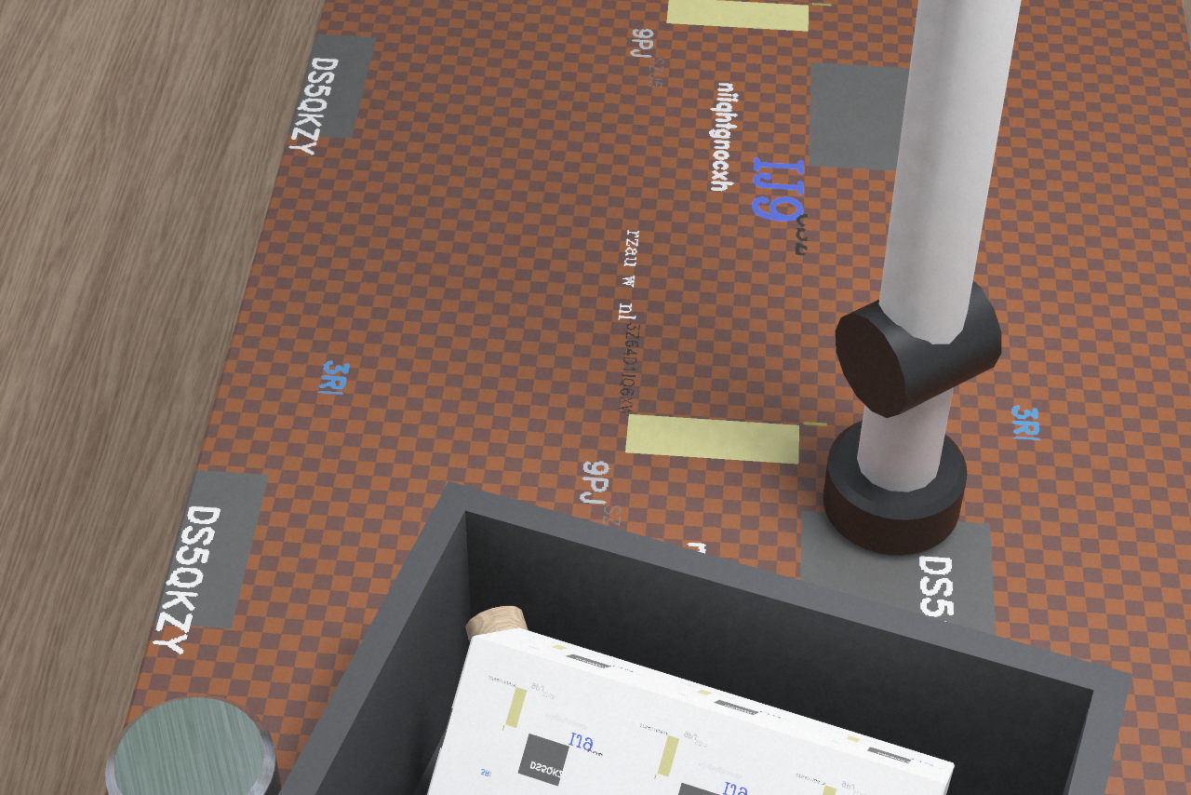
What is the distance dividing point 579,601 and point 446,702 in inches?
3.35

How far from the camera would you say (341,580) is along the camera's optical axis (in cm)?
106.2

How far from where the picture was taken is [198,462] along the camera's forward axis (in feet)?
3.659

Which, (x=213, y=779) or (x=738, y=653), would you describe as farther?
(x=738, y=653)

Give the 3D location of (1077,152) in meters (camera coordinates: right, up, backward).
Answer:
(0.286, 0.146, -1.290)

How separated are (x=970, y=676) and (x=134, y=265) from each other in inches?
63.73

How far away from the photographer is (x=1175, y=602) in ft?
3.469

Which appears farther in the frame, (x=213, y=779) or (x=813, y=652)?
(x=813, y=652)

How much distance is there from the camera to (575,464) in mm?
1116

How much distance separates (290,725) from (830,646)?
26.0 centimetres

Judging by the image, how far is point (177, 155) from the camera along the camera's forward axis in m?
2.479

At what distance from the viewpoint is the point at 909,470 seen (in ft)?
3.435

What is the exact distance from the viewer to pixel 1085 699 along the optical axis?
88.0 cm

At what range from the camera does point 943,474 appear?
1.067m

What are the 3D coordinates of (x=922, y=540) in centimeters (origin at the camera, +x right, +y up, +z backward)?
(16.1, -7.0, -106.6)

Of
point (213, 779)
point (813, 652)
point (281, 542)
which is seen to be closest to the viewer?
point (213, 779)

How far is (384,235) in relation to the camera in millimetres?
1234

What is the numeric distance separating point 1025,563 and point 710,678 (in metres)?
0.203

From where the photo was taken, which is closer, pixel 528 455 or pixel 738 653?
pixel 738 653

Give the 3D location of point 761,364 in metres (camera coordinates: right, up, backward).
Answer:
(0.089, 0.018, -1.166)

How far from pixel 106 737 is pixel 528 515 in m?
1.106

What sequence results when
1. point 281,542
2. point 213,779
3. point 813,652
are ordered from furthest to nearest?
point 281,542
point 813,652
point 213,779

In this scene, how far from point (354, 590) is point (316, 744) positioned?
20.9 cm
